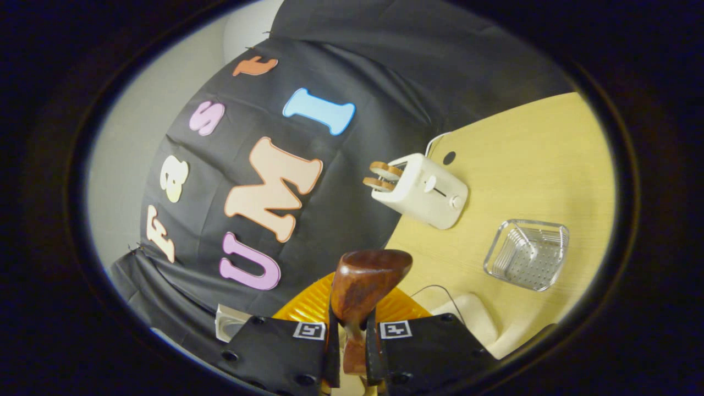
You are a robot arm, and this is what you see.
(1) Verify: the spot at (x=297, y=209) has smaller depth from the camera than the spot at (x=428, y=170). Reply YES or NO.
Solution: NO
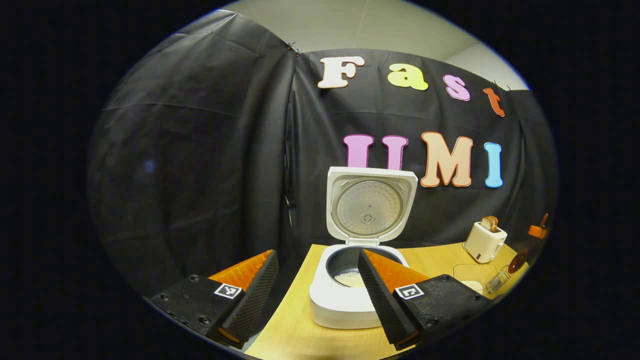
(2) Verify: the spot at (x=274, y=142) has smaller depth from the camera than the spot at (x=195, y=181). Reply YES or NO.
Solution: NO
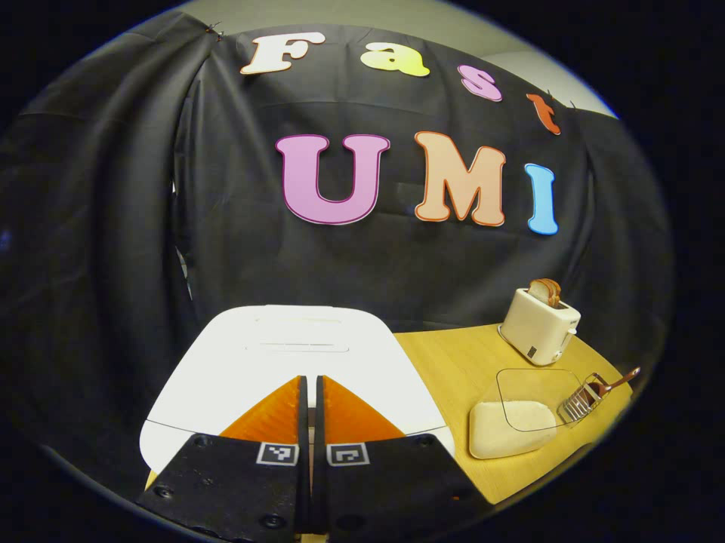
(3) Verify: the spot at (x=482, y=353) has smaller depth from the camera than the spot at (x=136, y=166). Reply YES or NO.
Solution: NO
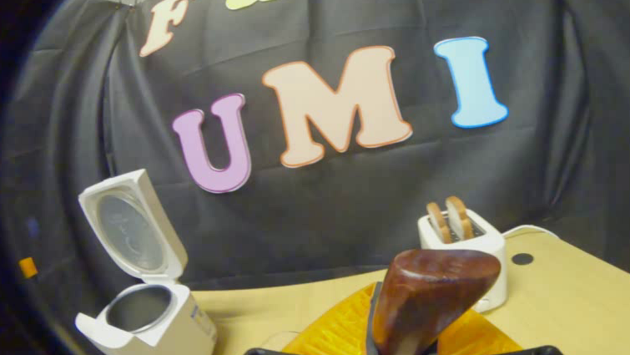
(4) Verify: the spot at (x=620, y=216) has smaller depth from the camera than the spot at (x=449, y=266). Reply YES or NO.
Solution: NO
